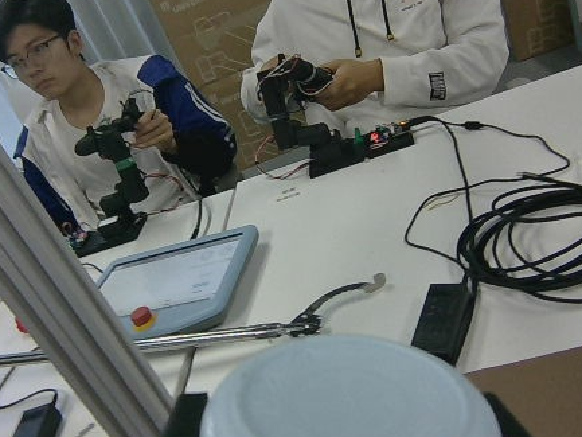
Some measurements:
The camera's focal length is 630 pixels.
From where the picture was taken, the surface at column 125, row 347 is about 52.8 centimetres away.
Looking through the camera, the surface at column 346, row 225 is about 96.7 centimetres away.
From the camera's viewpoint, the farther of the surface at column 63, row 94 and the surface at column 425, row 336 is the surface at column 63, row 94.
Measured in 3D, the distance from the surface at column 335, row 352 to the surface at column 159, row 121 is 122.9 centimetres.
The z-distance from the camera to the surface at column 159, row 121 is 131.0 centimetres.
